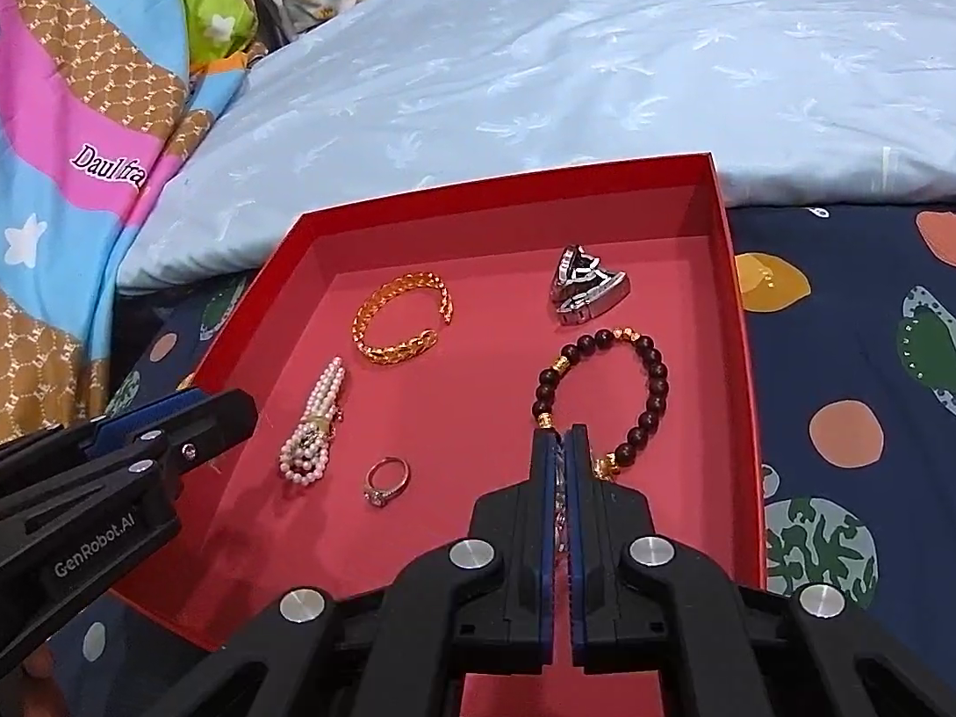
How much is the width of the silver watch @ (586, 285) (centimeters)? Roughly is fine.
Approx. 3 cm.
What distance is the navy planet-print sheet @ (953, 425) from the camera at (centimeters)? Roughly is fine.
Approx. 17 cm.
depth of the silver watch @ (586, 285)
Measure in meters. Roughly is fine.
Approx. 0.26 m.
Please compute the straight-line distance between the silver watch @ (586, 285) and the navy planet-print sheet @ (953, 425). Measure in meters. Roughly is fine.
Approx. 0.18 m.
